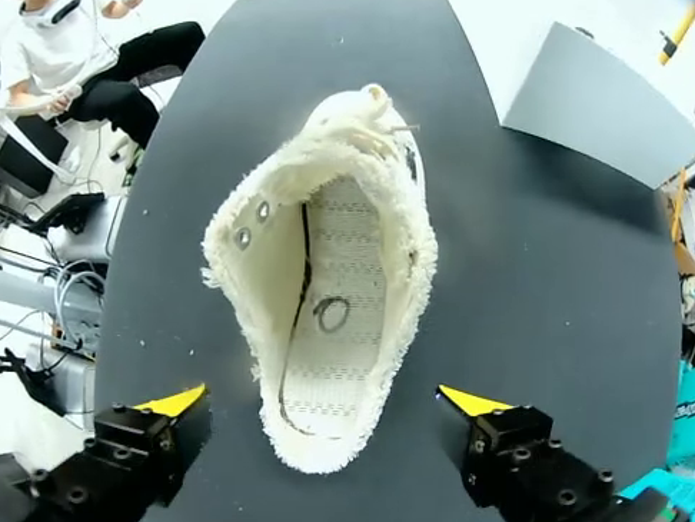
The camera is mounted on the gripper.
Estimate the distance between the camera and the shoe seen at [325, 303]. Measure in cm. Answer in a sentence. Measured from the camera, the shoe seen at [325, 303] is 19.8cm away.
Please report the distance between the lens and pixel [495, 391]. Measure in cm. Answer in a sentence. From where the picture was taken, pixel [495, 391] is about 19.0cm away.
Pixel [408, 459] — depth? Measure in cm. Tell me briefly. From the lens, pixel [408, 459] is about 17.6cm away.
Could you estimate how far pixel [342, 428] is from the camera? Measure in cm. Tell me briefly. Pixel [342, 428] sits 17.1cm from the camera.
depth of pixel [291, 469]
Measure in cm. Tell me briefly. The distance between the lens and pixel [291, 469] is 17.4cm.
